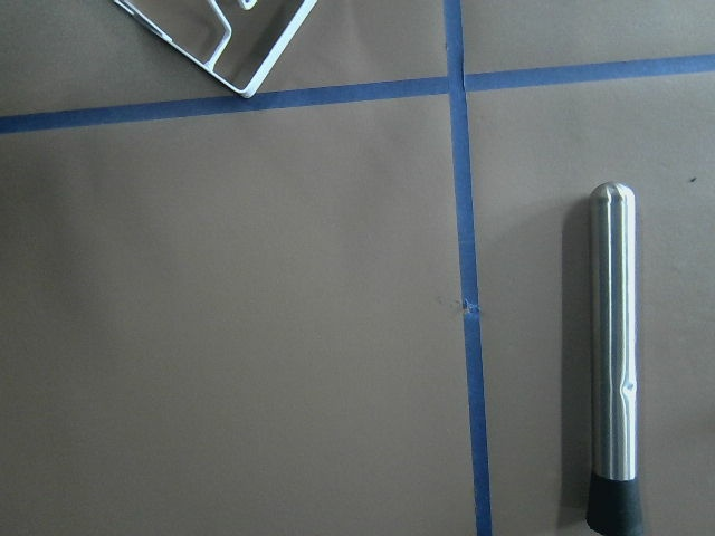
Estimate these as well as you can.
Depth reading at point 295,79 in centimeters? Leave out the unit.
30.6

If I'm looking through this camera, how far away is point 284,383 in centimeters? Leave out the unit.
32.4

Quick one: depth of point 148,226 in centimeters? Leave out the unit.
31.5

